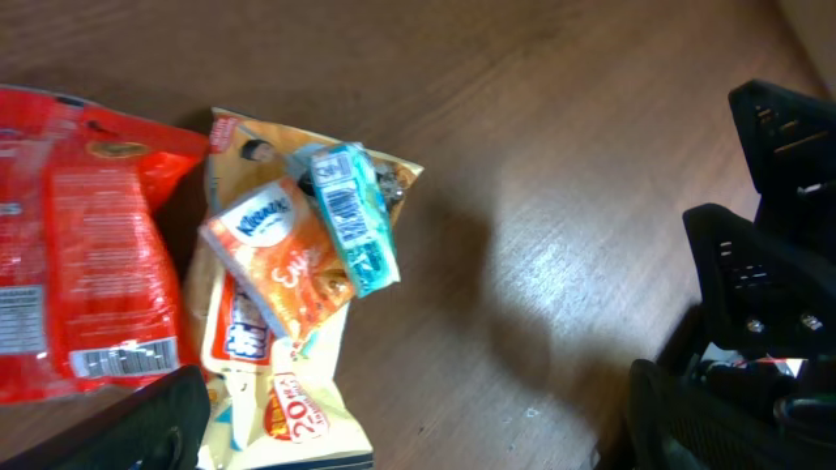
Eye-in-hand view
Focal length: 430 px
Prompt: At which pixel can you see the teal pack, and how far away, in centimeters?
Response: (x=350, y=216), 20.4 cm

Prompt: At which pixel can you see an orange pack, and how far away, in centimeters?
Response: (x=274, y=255), 20.8 cm

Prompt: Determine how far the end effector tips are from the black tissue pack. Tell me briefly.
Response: I can't find the black tissue pack in this picture.

